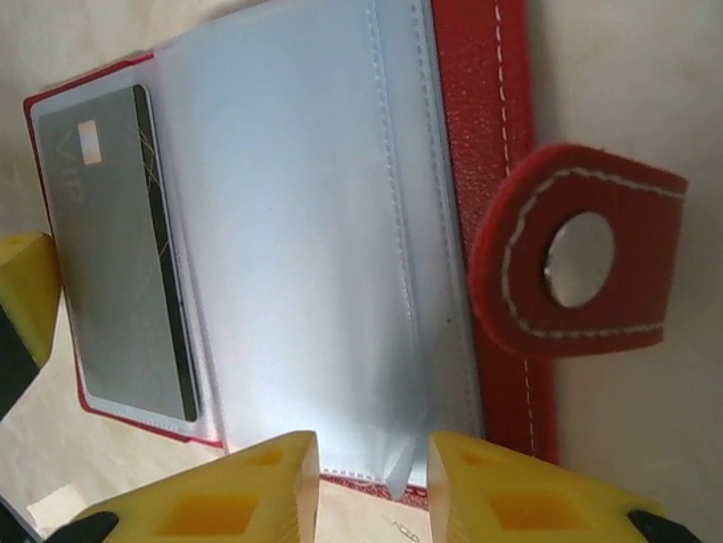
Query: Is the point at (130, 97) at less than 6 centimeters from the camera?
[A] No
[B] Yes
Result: A
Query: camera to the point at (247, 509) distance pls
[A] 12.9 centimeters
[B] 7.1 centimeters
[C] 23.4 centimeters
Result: B
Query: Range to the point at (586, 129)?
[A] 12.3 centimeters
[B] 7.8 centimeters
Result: B
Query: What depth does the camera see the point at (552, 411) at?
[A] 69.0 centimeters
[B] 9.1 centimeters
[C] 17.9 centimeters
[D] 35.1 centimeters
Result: B
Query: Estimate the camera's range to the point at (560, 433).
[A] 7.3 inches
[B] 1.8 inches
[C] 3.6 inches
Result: C
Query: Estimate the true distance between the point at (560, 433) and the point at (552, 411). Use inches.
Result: 0.2 inches.
